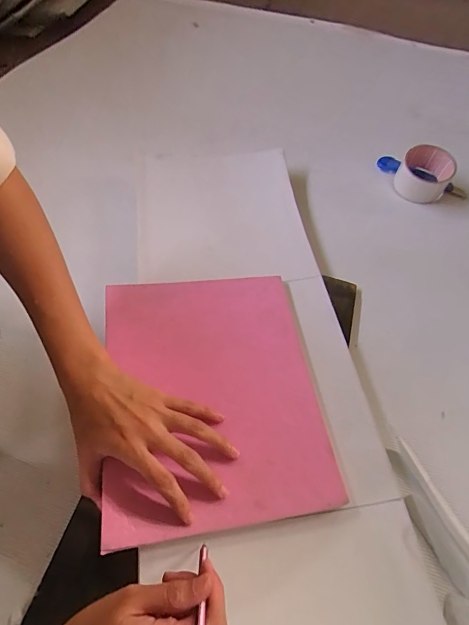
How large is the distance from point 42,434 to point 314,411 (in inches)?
11.47

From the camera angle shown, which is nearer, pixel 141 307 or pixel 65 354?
pixel 65 354

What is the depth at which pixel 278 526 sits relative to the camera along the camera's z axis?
32.3 centimetres

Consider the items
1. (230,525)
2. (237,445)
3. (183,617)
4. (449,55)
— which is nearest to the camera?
(183,617)

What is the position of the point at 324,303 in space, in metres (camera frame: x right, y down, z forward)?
(0.114, -0.012, 0.456)

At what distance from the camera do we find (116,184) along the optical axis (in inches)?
23.61

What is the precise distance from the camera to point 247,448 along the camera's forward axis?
34.8 centimetres

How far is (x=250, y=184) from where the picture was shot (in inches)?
23.27

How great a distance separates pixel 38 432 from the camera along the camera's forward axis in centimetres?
38.9

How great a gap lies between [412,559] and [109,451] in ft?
0.910

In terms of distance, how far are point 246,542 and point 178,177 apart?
527mm

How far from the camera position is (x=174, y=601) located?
0.736 ft

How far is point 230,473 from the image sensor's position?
0.334 meters

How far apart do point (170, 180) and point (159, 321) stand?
11.54 inches

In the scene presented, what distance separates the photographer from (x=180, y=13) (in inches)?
40.24

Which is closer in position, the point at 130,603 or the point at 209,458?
the point at 130,603

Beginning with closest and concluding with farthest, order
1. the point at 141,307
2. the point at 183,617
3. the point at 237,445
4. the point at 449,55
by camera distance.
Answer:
the point at 183,617, the point at 237,445, the point at 141,307, the point at 449,55

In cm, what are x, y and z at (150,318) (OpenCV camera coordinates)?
(-9.8, 0.7, 42.1)

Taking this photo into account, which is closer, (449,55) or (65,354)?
(65,354)

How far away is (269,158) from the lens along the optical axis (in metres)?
0.606

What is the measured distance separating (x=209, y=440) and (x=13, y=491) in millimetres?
204

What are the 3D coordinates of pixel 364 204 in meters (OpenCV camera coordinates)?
(0.231, -0.191, 0.641)

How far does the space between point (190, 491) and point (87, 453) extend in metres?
0.095
